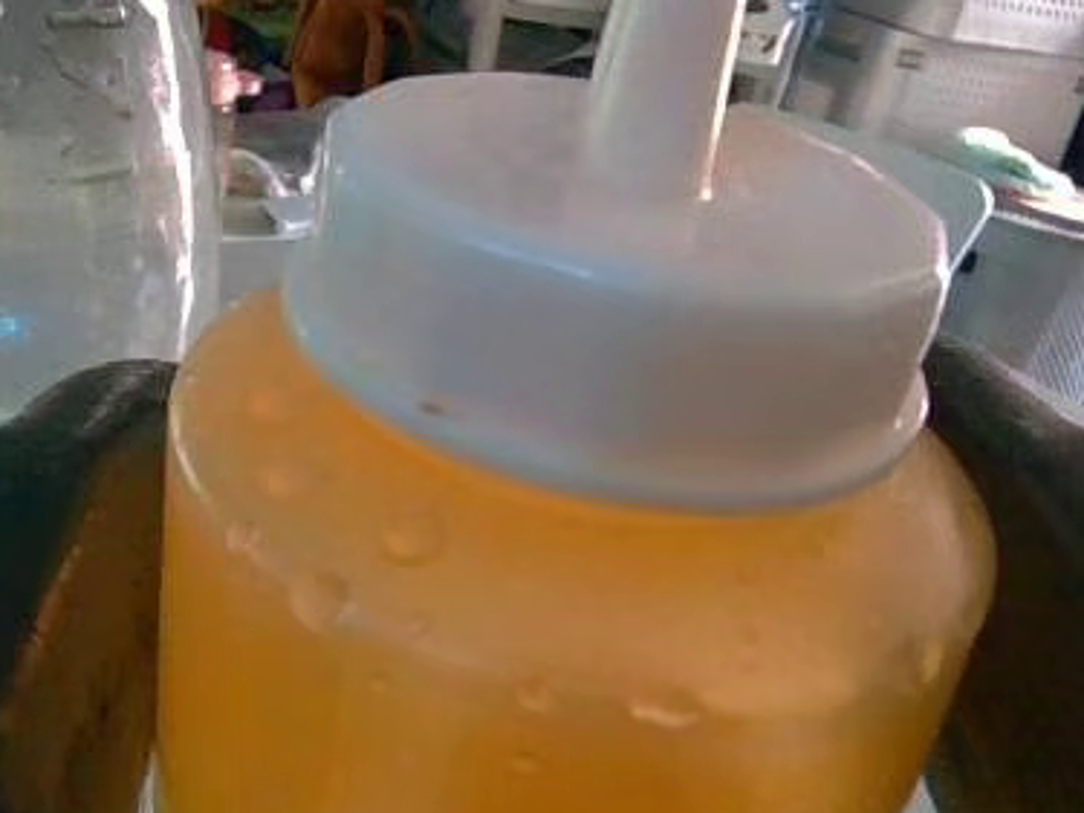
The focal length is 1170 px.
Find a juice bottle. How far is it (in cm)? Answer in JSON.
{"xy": [579, 554], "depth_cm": 5.9}
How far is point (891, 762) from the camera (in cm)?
6.6
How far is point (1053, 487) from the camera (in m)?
0.07
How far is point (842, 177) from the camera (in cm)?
7.3
